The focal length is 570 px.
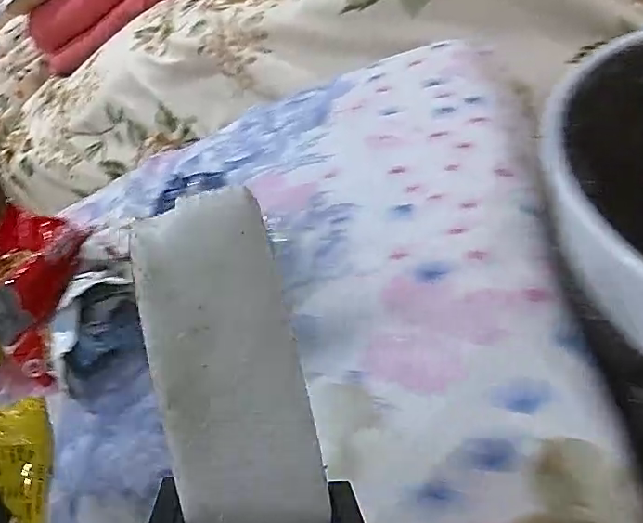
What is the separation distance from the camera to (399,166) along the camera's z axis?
0.943 ft

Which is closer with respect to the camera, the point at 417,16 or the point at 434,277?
the point at 434,277

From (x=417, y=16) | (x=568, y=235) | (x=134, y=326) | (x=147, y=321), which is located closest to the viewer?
(x=147, y=321)

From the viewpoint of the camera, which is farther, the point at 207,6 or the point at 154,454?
the point at 207,6

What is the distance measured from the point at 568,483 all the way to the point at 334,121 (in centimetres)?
28.0

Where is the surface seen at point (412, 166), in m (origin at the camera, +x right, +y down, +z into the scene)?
(0.046, -0.048, 0.283)

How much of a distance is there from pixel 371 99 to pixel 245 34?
498mm

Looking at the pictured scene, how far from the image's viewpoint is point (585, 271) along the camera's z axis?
0.540ft

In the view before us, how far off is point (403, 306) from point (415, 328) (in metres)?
0.013

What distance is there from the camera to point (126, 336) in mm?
261

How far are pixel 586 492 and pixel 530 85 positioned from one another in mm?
556

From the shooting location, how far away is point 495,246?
8.33 inches

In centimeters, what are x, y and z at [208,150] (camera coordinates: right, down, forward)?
(-8.5, -8.6, 43.0)

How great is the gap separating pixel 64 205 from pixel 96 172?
0.167 meters

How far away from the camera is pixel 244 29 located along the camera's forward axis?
2.584 feet

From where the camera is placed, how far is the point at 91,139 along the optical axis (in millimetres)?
1068

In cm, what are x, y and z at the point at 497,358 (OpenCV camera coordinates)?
(5.7, 2.9, 17.5)

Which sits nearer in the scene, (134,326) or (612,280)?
(612,280)

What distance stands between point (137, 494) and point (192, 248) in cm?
13.4

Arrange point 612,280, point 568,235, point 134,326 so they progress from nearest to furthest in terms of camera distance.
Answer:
point 612,280 < point 568,235 < point 134,326

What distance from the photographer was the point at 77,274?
272 millimetres

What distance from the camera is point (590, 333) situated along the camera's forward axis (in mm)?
166

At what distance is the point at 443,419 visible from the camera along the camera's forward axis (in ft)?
0.547
